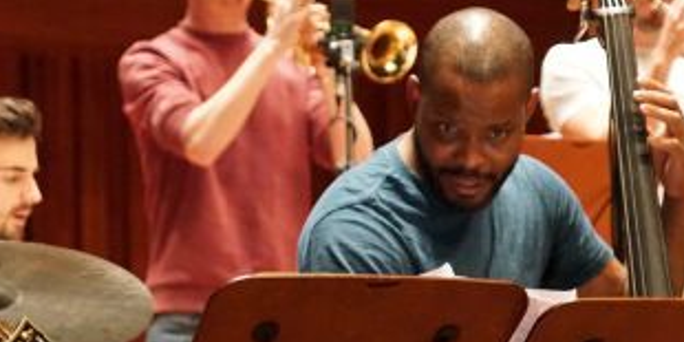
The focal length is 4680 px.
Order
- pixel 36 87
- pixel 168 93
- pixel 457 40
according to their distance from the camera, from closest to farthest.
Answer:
pixel 457 40 → pixel 168 93 → pixel 36 87

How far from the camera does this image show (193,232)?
40.6ft

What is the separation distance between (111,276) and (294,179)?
6.95ft

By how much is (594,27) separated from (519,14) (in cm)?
748

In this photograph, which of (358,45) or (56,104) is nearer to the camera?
(358,45)

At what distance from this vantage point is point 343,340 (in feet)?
23.0

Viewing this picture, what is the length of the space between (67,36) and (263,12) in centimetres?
85

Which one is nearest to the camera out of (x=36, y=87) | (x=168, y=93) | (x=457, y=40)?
(x=457, y=40)

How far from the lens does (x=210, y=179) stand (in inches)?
487

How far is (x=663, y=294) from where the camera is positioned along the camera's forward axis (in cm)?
844

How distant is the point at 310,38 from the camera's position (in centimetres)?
1264

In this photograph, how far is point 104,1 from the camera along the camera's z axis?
51.3ft

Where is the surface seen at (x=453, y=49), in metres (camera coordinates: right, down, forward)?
(0.20, -0.21, 8.26)

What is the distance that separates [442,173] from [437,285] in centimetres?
132

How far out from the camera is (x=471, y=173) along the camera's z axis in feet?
27.2

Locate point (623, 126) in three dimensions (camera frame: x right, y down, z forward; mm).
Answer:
(523, -82, 8750)

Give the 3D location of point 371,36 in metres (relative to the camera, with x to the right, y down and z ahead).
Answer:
(0.08, -0.38, 13.14)

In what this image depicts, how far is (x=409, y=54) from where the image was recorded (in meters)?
13.2

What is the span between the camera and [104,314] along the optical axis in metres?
10.9

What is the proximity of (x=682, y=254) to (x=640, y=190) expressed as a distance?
433mm

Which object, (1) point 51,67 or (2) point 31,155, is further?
(1) point 51,67

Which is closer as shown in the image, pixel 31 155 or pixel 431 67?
pixel 431 67

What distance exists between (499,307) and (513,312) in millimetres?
49
